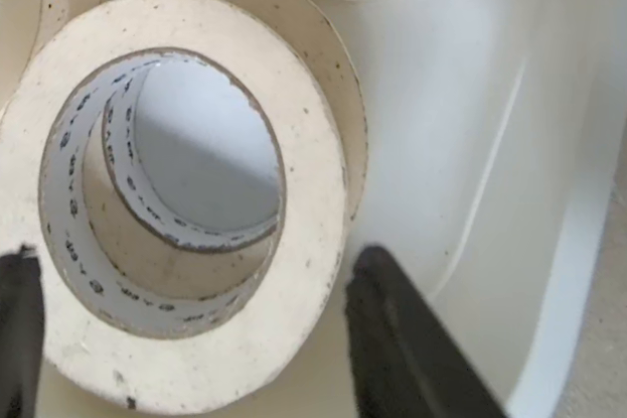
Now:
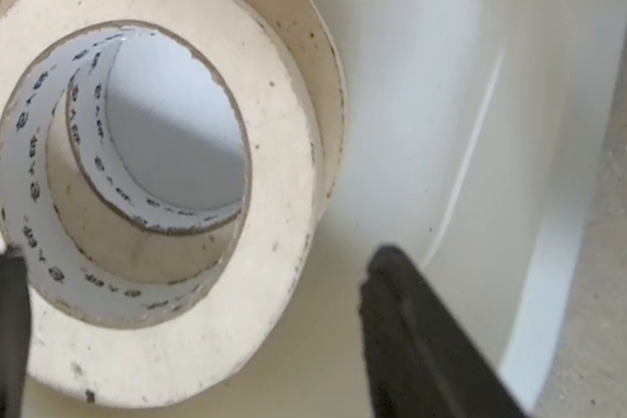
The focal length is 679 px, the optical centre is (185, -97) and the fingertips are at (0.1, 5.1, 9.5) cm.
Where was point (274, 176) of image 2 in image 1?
[307, 197]
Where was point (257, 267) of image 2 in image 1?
[290, 283]
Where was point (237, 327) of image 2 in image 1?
[271, 340]
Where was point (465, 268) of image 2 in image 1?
[480, 291]
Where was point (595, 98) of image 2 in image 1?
[607, 132]
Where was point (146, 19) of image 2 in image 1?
[187, 47]
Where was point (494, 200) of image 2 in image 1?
[508, 226]
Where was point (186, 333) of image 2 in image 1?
[223, 345]
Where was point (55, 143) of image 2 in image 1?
[91, 163]
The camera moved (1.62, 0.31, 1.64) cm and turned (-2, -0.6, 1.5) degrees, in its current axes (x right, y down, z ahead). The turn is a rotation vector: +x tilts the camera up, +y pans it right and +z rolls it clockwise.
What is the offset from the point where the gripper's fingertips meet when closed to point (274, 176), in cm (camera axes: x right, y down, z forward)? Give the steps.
Same point in image 1: (307, 197)
Lens distortion: small
Corrected for the turn = (307, 197) rotated by (2, 0.6, -1.5) degrees = (320, 166)
Parallax in x = 320 − 274 = 46 px
Pixels from centre = 320 − 185 = 135 px
Depth = (focal length × move right − pixels from centre × move ahead) / parallax = (679 × 1.62 − 135 × 1.64) / 46 = (1099.98 − 221.4) / 46 = 878.58 / 46 = 19.1 cm
Right of the camera ≈ 2.5 cm
Down from the camera ≈ 7.2 cm
Offset = (right, down, depth) − fingertips = (2.5, 7.2, 19.1) − (0.1, 5.1, 9.5) = (2.4, 2.1, 9.6) cm
Is that point where the fingertips would close? no
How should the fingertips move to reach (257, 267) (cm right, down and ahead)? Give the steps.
Same point in image 1: (290, 283)
Lens distortion: small
Corrected for the turn = (290, 283) rotated by (2, 0.6, -1.5) degrees = (305, 250)
Parallax in x = 305 − 257 = 48 px
Pixels from centre = 305 − 185 = 120 px
Depth = (focal length × move right − pixels from centre × move ahead) / parallax = (679 × 1.62 − 120 × 1.64) / 48 = (1099.98 − 196.8) / 48 = 903.18 / 48 = 18.8 cm
Right of the camera ≈ 2.0 cm
Down from the camera ≈ 9.4 cm
Offset = (right, down, depth) − fingertips = (2.0, 9.4, 18.8) − (0.1, 5.1, 9.5) = (1.9, 4.3, 9.3) cm
Is that point where the fingertips would close? no
